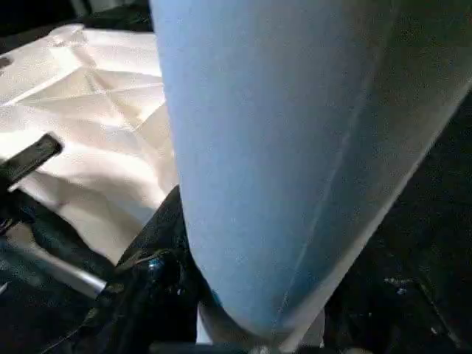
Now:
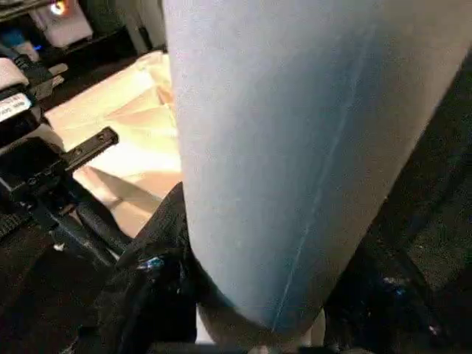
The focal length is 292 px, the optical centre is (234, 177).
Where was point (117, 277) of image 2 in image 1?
on the gripper
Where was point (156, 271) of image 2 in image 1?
on the gripper
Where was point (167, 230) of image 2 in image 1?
on the gripper
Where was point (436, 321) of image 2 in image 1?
on the gripper
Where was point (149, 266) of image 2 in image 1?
on the gripper
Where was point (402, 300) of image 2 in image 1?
on the gripper
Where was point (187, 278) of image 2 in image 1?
on the gripper
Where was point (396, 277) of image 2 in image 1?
on the gripper
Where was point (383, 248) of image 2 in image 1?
on the gripper
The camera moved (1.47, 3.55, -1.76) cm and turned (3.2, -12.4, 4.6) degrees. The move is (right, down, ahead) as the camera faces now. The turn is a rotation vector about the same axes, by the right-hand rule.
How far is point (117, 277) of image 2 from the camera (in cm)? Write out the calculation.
In image 1: it moves with the camera, so can't triangulate
Depth by eye ≈ 6.8 cm
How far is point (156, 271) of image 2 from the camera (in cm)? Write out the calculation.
In image 1: it moves with the camera, so can't triangulate
Depth by eye ≈ 6.9 cm
